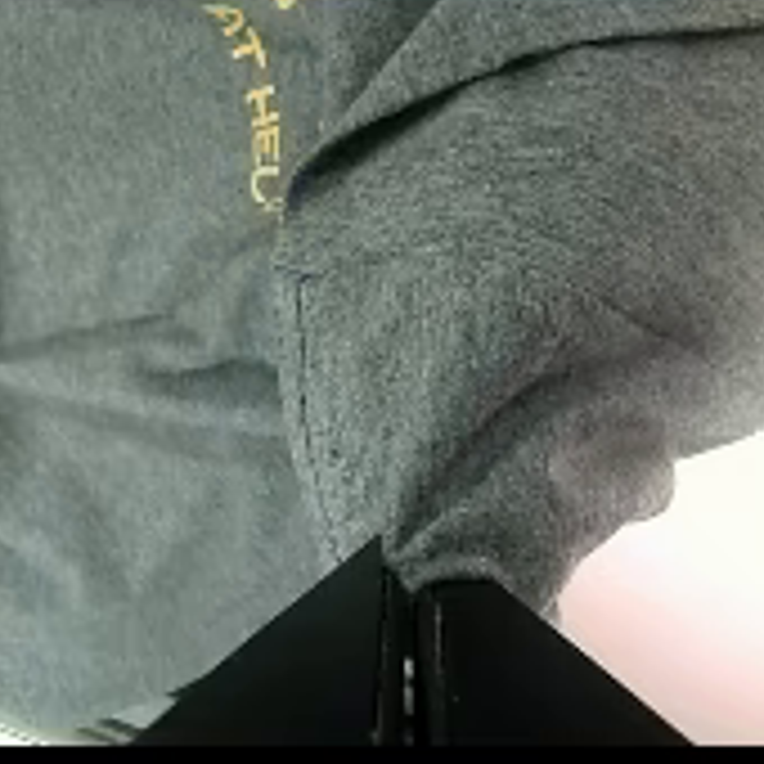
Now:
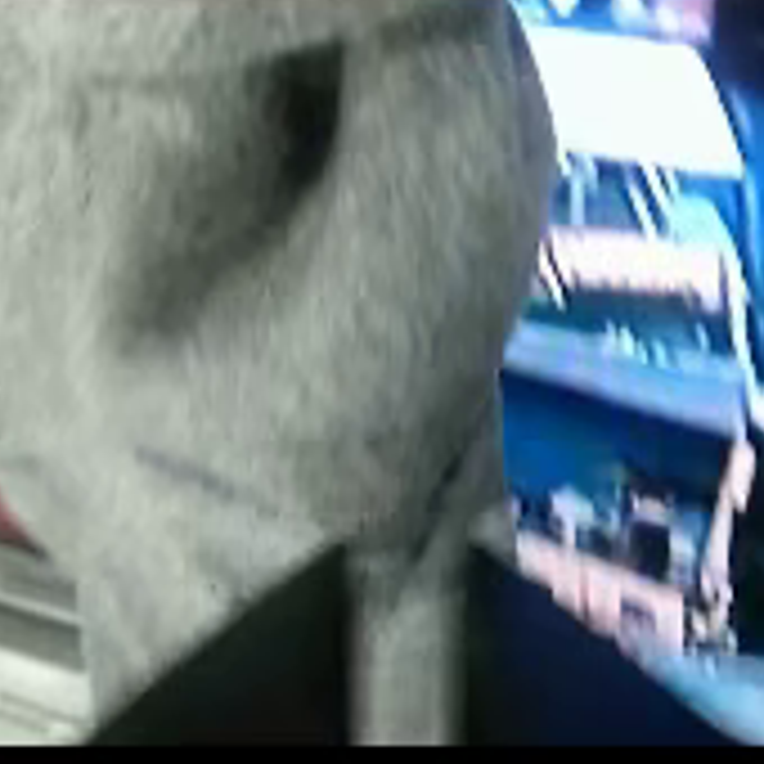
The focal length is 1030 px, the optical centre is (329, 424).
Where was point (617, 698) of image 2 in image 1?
on the gripper
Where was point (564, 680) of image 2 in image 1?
on the gripper
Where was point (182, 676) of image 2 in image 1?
on the gripper
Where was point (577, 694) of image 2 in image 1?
on the gripper
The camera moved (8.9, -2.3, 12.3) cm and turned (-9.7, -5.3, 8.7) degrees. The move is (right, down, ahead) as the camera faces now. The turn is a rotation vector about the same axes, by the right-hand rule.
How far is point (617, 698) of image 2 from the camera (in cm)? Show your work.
Match in image 1: it moves with the camera, so can't triangulate
Depth ≈ 11.2 cm
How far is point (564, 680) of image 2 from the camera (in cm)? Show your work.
Match in image 1: it moves with the camera, so can't triangulate
Depth ≈ 11.7 cm
